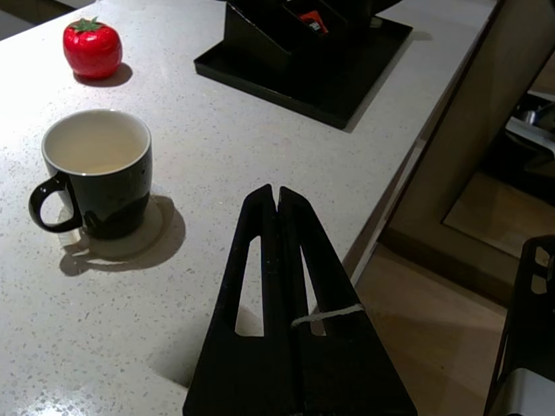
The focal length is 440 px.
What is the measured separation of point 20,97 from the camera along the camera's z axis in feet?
1.758

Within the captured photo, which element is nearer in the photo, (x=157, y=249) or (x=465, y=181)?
(x=157, y=249)

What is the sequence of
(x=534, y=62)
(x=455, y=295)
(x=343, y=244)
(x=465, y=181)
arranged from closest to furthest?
(x=343, y=244) → (x=534, y=62) → (x=465, y=181) → (x=455, y=295)

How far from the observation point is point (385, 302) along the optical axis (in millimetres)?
1343

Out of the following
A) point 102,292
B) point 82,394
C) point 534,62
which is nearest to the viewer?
point 82,394

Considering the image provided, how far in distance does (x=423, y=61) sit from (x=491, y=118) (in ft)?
1.547

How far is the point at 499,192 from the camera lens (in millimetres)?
1748

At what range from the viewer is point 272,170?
1.674 feet

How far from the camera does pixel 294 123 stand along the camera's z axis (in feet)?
1.891

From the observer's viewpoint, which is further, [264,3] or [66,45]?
[264,3]

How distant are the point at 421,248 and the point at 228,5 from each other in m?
1.075

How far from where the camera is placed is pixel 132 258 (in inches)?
15.71

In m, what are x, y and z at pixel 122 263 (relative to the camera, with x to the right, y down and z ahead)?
(-0.145, 0.051, 0.393)

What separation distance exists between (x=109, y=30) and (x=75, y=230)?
0.299 meters

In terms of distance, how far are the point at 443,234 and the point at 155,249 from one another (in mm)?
1154

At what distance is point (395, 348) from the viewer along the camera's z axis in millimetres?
1245

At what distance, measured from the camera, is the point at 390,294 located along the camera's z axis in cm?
136.5

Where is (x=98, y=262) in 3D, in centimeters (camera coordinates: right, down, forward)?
(-16.7, 5.1, 38.9)

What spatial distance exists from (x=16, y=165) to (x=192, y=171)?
19.5cm

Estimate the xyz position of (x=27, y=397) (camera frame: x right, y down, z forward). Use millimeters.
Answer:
(-185, 140, 299)

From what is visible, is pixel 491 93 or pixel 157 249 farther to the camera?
pixel 491 93

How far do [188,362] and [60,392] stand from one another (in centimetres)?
9.8

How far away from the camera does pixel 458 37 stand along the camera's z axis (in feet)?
2.737
